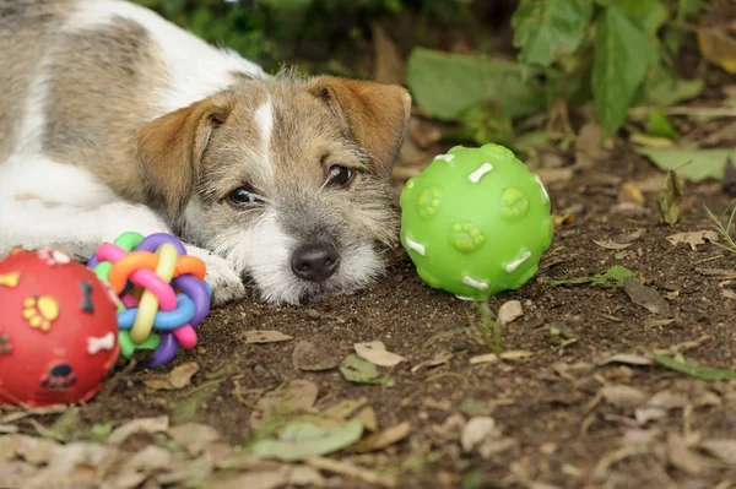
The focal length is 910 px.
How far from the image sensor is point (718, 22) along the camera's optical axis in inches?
323

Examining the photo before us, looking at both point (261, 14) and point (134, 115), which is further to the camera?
point (261, 14)

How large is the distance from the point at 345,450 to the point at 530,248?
1.37m

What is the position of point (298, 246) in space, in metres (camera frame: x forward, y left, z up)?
(4.36, 0.33, -0.01)

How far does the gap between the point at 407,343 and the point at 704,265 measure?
1.58 meters

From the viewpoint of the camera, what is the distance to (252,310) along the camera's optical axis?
440cm

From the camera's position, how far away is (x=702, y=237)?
4742 mm

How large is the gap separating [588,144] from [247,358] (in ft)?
13.0

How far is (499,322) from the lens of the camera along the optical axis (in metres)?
3.97

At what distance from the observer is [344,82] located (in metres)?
4.82

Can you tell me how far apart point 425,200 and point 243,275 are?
45.2 inches

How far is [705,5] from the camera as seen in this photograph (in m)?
7.82

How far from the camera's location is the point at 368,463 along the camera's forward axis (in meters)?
2.99

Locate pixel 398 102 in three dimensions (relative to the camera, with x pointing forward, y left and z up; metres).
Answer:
(4.83, -0.16, 0.76)

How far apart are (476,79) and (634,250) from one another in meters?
3.04

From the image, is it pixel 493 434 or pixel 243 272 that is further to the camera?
pixel 243 272

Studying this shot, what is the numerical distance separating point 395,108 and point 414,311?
3.92 ft

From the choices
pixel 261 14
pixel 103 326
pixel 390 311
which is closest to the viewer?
pixel 103 326

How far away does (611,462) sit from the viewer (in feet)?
9.46

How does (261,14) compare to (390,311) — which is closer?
(390,311)

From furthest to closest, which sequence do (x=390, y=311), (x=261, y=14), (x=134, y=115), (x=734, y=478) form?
(x=261, y=14) → (x=134, y=115) → (x=390, y=311) → (x=734, y=478)

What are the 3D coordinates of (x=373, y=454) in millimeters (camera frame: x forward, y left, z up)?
(3072, -19, -711)

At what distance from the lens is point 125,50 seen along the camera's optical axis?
5449 millimetres
